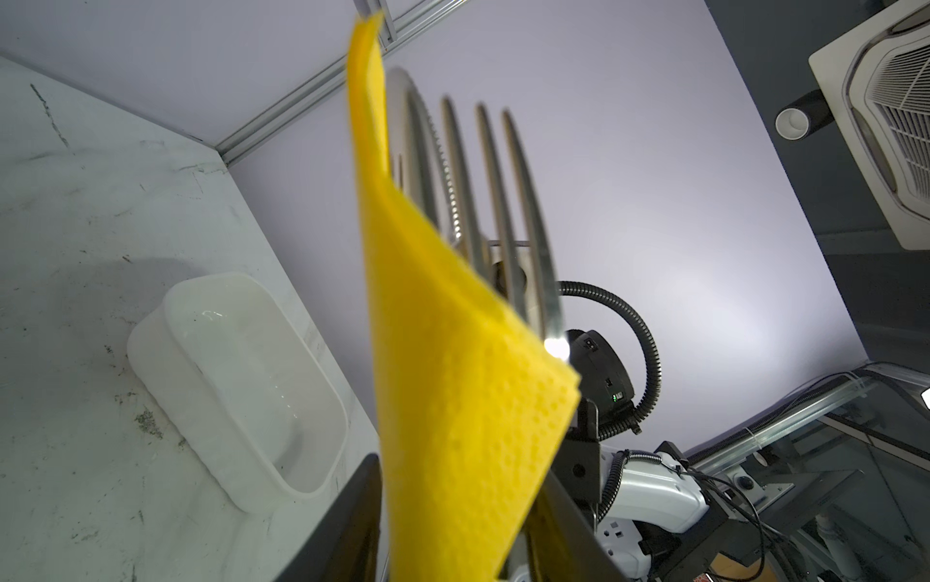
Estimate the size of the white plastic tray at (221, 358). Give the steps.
True size ≈ 23.8 cm
Opposite edges: (169, 290), (321, 491)
Apparent size = √((321 - 169)² + (491 - 290)²) = 252 px
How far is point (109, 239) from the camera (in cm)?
34.1
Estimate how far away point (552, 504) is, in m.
0.073
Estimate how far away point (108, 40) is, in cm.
40.0
